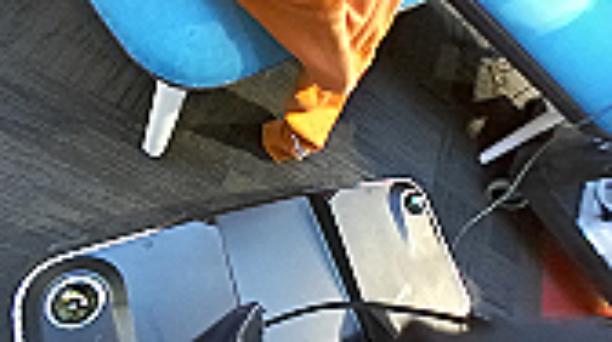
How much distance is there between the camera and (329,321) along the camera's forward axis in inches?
20.53

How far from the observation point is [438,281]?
2.068 ft

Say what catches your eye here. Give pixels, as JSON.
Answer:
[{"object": "garment", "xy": [318, 56]}, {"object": "white sofa leg", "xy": [162, 118]}]

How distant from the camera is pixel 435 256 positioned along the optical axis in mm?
646
